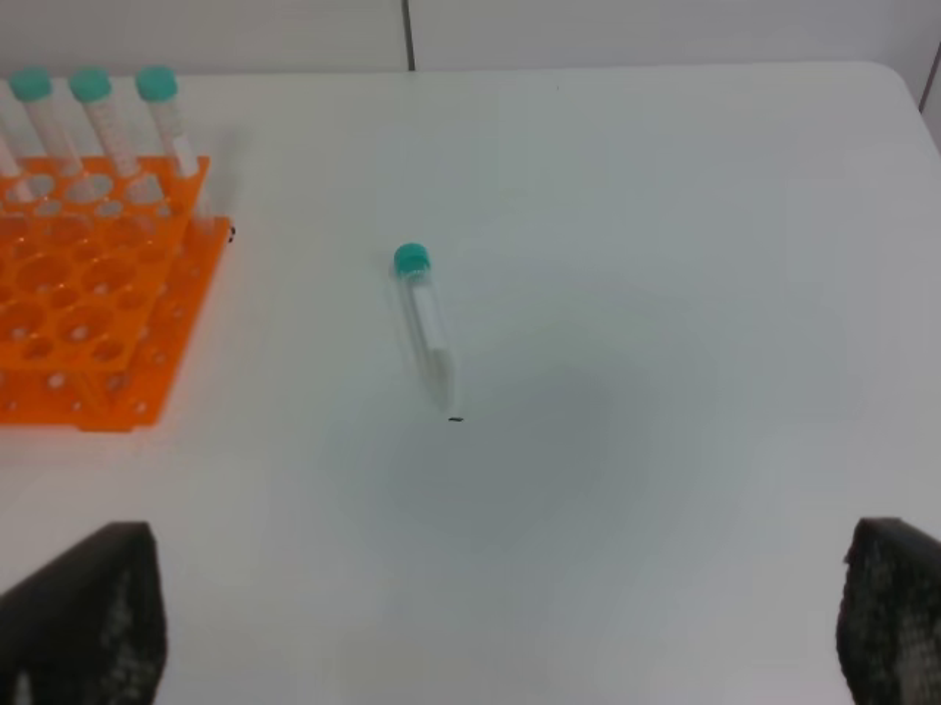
Query: In 3D, how far are the fingertips from the teal-green cap at (155,81)? Reply in plain English.
Result: The separation between the fingertips and the teal-green cap at (155,81) measures 439 mm.
Query: Test item: indicate whether the test tube at (90,84) is located left or right of the gripper. Reply in plain English.
Result: From the hand's current position, the test tube at (90,84) is to the left.
Query: How far vertically does the test tube at (90,84) sit from the gripper's forward line, in the gripper's own frame? Reply in plain English.
Result: Looking through the wrist camera, the vertical separation between the gripper's forward line and the test tube at (90,84) is 27 mm up.
